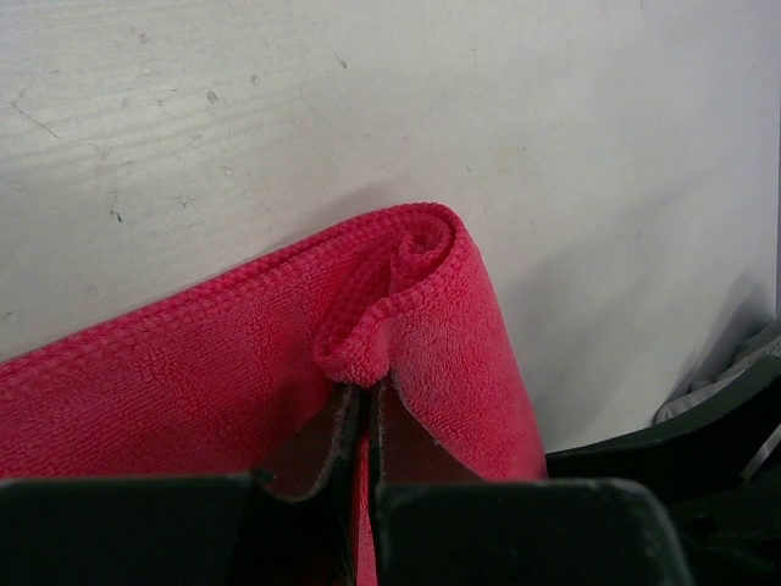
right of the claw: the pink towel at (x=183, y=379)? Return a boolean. false
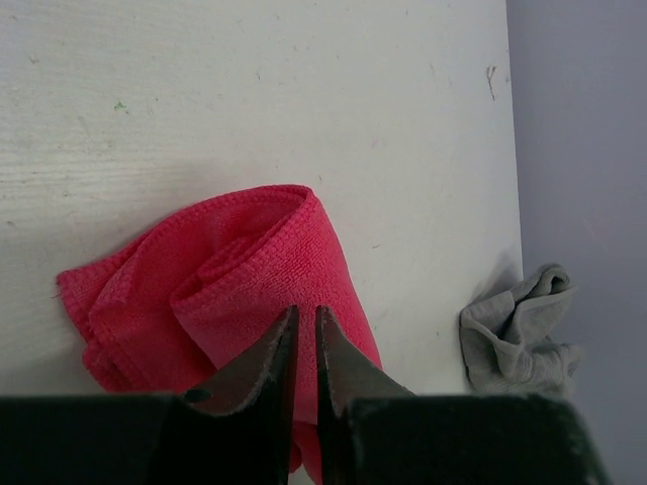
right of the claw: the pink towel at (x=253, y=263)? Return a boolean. false
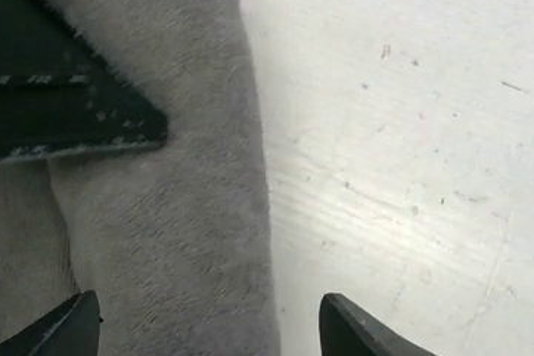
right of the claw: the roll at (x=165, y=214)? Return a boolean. false
